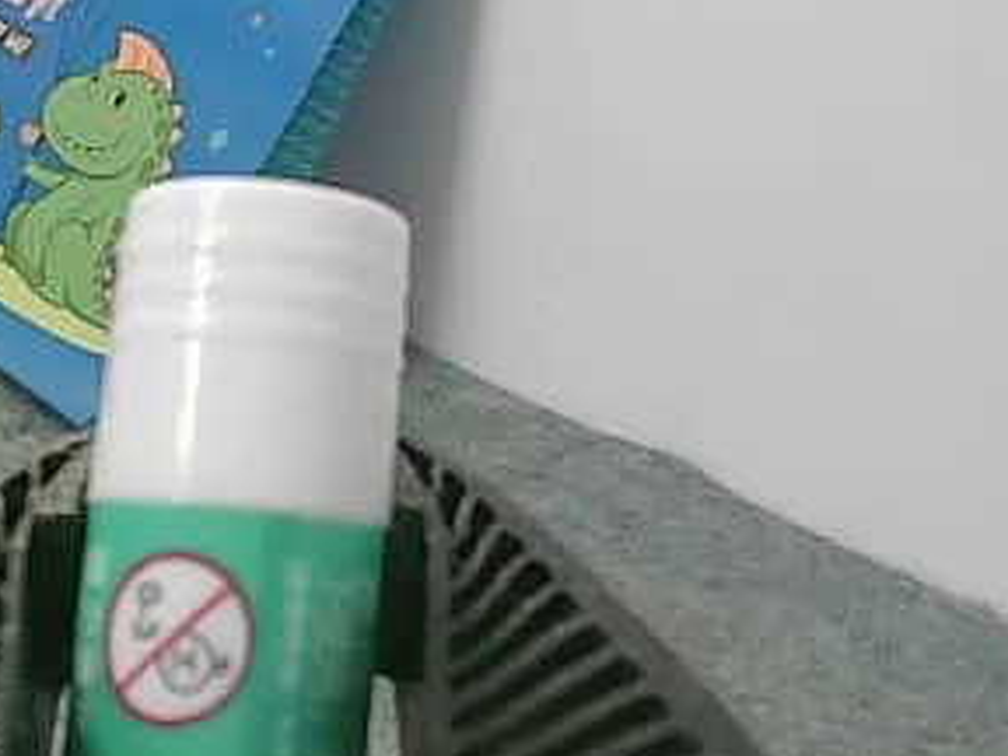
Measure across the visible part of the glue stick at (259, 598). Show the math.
Actual size ≈ 2.0 cm
Endpoints: (82, 583), (375, 608)
Apparent size = √((375 − 82)² + (608 − 583)²) = 294 px
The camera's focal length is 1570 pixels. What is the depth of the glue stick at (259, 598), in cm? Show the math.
Distance = focal length × actual size ÷ apparent size = 1570 × 2.0 ÷ 294 = 10.7 cm
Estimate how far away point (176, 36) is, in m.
0.557
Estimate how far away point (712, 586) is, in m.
0.451
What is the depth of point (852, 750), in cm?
39.4
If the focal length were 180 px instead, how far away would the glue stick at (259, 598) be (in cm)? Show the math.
Distance = focal length × actual size ÷ apparent size = 180 × 2.0 ÷ 294 = 1.2 cm
